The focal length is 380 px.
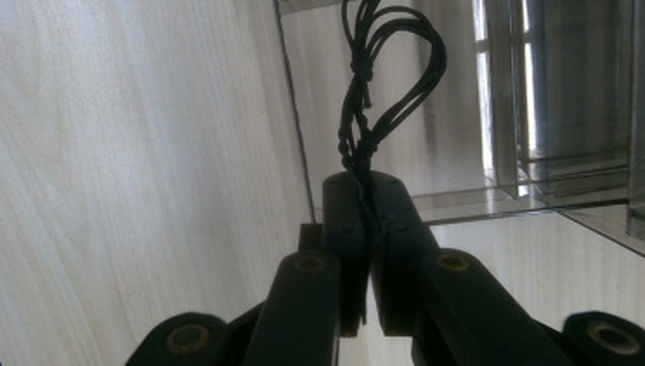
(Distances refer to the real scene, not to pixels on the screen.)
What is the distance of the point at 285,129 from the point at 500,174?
102 millimetres

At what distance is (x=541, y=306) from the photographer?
0.19m

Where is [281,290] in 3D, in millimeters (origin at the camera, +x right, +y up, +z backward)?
(-7, -18, -64)

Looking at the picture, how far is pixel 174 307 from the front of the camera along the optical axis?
7.59 inches

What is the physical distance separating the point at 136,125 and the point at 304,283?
137 mm

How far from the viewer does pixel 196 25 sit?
0.16 metres

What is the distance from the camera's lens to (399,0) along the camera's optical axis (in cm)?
15.6

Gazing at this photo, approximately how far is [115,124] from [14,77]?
46mm

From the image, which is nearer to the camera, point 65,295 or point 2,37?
point 2,37

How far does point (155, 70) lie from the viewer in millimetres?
162

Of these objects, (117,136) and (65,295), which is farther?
(65,295)

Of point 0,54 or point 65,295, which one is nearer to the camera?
point 0,54

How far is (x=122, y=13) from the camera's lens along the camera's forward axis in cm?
15.6

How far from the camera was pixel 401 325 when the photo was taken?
0.08 meters

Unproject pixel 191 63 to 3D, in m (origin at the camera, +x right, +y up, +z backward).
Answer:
(-0.056, 0.052, -0.162)

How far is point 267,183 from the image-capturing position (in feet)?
0.58

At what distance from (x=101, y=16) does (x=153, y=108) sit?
0.04m

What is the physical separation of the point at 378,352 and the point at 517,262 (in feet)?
0.28

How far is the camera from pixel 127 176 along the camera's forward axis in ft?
0.57

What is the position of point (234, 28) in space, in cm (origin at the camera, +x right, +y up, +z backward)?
(-3.7, 6.5, -15.8)

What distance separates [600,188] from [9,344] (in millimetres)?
305
